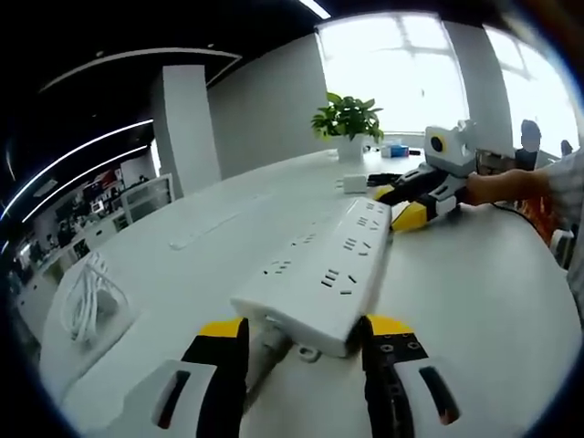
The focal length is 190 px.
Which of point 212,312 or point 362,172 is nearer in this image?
point 212,312

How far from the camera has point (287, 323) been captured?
10.5 cm

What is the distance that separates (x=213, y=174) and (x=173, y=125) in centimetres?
100.2

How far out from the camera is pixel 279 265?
0.141 m

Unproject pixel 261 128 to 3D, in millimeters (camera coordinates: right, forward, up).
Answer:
(-601, 2592, 1555)

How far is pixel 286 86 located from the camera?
2.108 m

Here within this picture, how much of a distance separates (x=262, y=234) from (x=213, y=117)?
3.737 meters

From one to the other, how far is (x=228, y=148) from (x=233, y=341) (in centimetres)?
356.5

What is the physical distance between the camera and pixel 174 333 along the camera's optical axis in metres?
0.125

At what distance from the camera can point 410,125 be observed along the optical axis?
1.747 metres

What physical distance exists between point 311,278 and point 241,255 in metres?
0.132

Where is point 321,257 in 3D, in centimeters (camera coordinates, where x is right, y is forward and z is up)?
(1.6, 14.6, -2.0)

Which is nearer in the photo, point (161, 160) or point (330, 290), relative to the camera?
point (330, 290)

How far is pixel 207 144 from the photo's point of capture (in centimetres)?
242.2

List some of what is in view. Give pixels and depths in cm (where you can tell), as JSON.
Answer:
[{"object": "flush cable cover", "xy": [214, 226]}, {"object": "long white power strip", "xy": [333, 265], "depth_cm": 13.8}, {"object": "potted plant", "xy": [347, 119], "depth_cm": 80.0}]

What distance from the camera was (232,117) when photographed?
271.8cm

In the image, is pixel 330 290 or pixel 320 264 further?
pixel 320 264

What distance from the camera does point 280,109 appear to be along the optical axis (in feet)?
7.604
